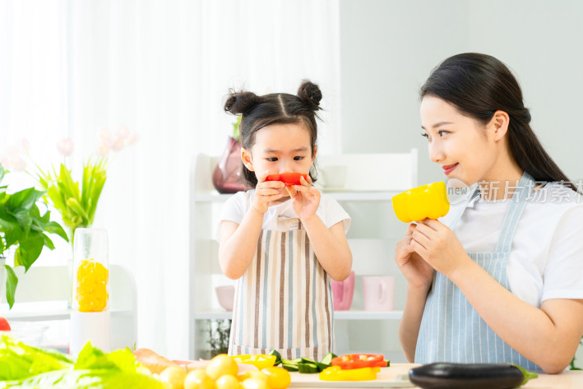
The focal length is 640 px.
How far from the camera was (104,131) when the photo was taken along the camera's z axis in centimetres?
231

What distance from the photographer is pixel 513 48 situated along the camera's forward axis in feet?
10.2

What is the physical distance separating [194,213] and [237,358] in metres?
1.57

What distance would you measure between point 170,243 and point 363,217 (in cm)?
94

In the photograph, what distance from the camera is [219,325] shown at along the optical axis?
2.63 metres

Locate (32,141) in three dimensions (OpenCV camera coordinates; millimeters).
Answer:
(-1222, -248, 3018)

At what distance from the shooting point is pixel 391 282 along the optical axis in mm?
2478

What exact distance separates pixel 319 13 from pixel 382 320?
1.49 metres

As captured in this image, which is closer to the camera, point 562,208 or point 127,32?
point 562,208

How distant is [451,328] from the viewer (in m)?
1.31

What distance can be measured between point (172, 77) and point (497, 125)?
2124 millimetres

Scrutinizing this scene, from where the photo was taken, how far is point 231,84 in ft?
10.0

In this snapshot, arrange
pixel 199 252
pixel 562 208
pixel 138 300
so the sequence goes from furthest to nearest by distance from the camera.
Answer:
pixel 138 300
pixel 199 252
pixel 562 208

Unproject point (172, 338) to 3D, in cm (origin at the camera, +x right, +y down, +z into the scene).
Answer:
(-57, 69, 308)

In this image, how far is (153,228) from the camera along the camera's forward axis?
3101mm

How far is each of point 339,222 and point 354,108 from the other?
4.79 ft

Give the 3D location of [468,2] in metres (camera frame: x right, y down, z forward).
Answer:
(0.87, -0.95, 3.13)

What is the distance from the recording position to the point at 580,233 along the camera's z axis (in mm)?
1200

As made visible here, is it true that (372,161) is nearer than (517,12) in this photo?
Yes

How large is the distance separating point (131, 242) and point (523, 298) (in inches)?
88.9

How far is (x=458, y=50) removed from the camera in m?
3.09

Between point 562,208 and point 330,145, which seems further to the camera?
point 330,145

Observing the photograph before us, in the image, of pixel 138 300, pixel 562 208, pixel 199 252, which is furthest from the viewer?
pixel 138 300
